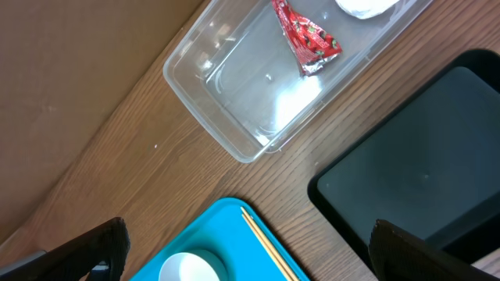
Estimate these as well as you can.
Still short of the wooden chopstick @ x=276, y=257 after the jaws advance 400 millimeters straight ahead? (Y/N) N
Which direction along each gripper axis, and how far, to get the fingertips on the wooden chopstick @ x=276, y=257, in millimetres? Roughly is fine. right: 46 / down: 272 / forward: 220
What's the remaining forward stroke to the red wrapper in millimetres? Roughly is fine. 319
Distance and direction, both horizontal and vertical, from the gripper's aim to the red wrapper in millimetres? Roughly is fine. right: 96 / up: 42
